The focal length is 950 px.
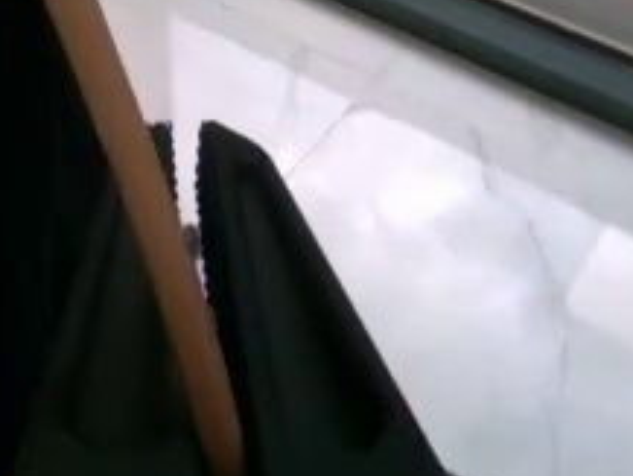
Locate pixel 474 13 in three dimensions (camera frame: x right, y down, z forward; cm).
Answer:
(24.1, -35.6, 156.1)

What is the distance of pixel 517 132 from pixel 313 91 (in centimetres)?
30.5

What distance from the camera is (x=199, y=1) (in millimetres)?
1603

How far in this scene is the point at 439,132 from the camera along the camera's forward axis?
148.4 cm

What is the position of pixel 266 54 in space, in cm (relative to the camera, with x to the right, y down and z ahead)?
(-8.2, -29.9, 154.5)

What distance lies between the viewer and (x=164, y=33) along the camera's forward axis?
1555mm

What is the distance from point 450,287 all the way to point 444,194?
0.499ft

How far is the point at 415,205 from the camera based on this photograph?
1.411 metres

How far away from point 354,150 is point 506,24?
32.3cm

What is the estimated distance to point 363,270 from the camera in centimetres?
134.2

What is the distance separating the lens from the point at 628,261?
139.1 cm

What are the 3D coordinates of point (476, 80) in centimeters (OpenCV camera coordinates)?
(24.1, -24.7, 154.8)

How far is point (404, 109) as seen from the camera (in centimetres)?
150.4

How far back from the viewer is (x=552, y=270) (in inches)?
54.02

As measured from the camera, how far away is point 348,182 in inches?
56.05
